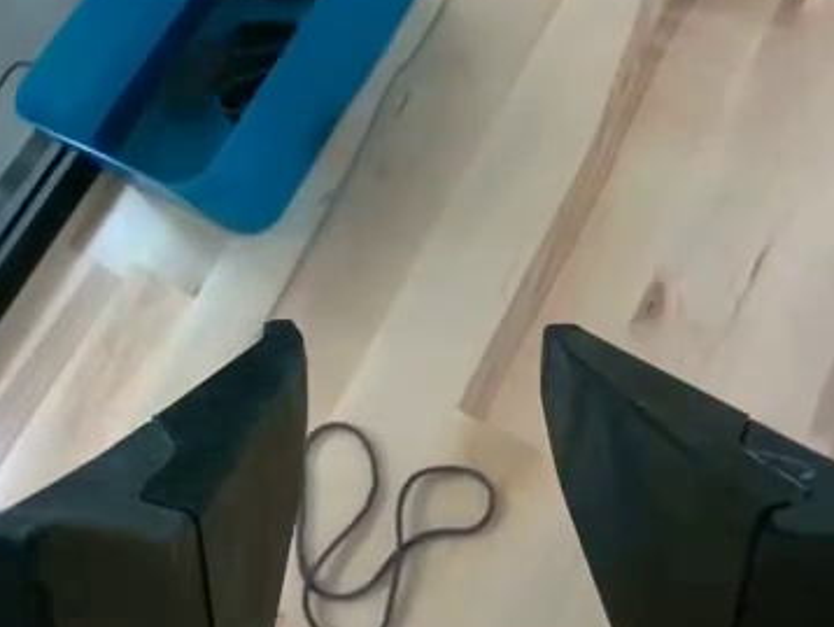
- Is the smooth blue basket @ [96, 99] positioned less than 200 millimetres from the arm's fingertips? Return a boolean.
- false
